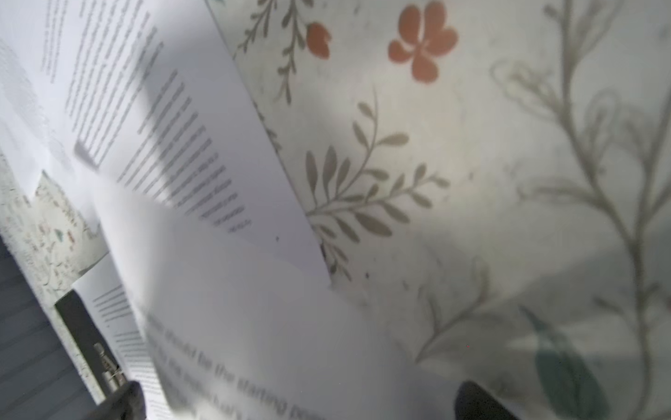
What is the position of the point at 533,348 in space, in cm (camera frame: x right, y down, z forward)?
(5.5, 3.6, 9.2)

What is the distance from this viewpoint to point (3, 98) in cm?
28.6

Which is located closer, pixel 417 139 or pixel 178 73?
pixel 417 139

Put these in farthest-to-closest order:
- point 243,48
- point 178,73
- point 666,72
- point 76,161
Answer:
point 76,161 > point 178,73 > point 243,48 > point 666,72

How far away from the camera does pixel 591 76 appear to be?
69 millimetres

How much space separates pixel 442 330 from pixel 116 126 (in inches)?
8.00

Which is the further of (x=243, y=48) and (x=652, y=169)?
(x=243, y=48)

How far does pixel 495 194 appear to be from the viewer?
0.09 metres

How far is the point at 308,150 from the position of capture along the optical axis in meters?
0.11

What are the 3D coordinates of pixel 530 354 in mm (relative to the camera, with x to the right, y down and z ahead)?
(54, 38, 93)

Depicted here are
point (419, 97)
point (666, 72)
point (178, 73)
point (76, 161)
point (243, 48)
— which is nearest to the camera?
point (666, 72)

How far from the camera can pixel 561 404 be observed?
9.3 cm

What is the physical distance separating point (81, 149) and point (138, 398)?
0.22 metres

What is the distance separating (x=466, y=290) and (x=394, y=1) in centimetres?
7.7

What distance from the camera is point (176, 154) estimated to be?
15.4cm

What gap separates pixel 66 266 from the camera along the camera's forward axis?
37.3cm

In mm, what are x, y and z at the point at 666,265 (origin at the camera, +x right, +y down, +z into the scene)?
(68, 11, 73)

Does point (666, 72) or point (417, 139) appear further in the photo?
point (417, 139)

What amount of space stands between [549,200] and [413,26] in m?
0.05

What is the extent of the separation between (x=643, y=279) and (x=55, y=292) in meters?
0.68

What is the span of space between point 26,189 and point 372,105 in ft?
1.58

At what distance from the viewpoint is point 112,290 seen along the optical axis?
0.28m

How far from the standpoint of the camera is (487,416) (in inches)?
3.36
